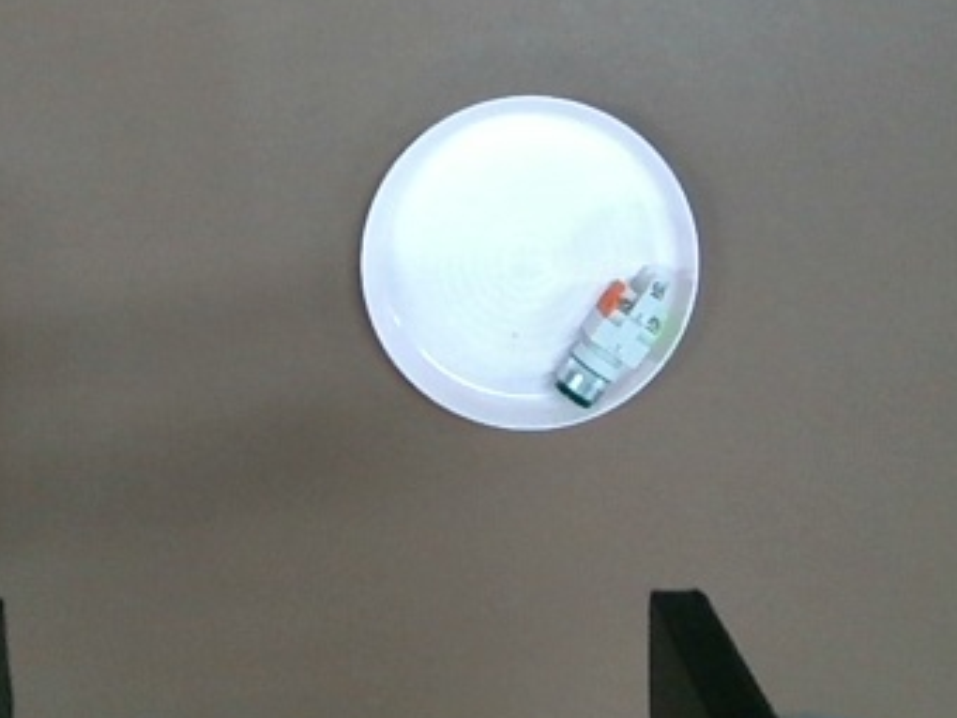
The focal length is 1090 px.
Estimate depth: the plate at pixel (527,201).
60.9 centimetres

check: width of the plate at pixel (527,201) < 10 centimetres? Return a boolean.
false

